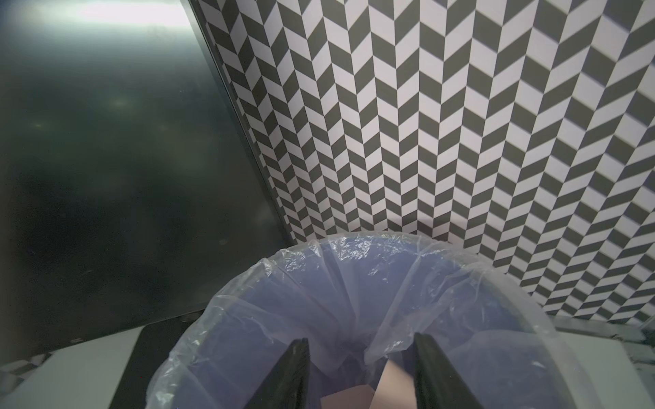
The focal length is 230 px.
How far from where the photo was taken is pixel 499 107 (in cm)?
25.8

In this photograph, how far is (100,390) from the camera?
1.413 feet

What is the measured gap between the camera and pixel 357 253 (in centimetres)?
23.3

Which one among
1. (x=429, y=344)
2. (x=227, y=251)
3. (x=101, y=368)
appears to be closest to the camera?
(x=429, y=344)

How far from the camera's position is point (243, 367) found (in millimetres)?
187

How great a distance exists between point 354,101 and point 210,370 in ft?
0.970

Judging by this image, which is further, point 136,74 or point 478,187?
point 478,187

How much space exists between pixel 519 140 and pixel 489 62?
0.094 m

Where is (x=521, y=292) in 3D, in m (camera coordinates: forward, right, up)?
(0.158, 0.124, -0.051)

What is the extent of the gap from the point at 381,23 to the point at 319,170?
0.654 feet

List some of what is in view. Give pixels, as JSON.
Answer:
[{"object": "clear liner", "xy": [354, 248]}]

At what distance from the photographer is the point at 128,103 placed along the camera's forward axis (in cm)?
18.3

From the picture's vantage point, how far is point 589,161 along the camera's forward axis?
0.263 metres

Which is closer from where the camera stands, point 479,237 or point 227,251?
point 227,251

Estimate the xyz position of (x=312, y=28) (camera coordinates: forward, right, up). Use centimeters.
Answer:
(25.9, -3.3, 19.5)

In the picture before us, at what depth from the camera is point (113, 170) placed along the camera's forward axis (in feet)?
0.668

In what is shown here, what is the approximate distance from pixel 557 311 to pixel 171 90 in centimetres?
63.1

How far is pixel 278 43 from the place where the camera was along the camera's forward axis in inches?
10.93
